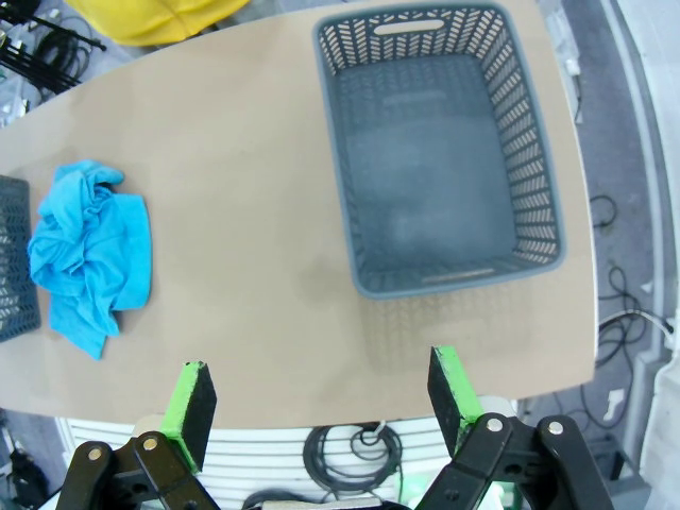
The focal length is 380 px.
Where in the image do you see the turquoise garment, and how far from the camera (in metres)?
[90,250], 0.489 metres

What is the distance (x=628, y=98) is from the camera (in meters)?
1.216

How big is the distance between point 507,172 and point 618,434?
1611mm

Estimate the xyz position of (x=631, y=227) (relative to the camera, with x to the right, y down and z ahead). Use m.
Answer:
(1.186, -0.145, 1.251)

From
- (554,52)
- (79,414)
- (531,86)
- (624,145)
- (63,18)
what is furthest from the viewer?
(63,18)

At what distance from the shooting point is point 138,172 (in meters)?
0.514

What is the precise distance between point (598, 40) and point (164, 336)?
1901mm

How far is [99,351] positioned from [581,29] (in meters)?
1.981

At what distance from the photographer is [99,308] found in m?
0.502

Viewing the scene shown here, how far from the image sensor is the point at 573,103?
4.087 ft

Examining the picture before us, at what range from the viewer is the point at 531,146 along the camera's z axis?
0.375m

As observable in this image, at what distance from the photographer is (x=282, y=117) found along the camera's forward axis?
1.609 feet

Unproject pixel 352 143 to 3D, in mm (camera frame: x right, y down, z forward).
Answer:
(16, -154, 482)

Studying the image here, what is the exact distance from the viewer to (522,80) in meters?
0.351

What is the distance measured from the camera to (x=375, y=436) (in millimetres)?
640

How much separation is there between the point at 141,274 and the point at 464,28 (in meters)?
0.548

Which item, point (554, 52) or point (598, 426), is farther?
point (598, 426)

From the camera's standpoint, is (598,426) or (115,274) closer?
(115,274)
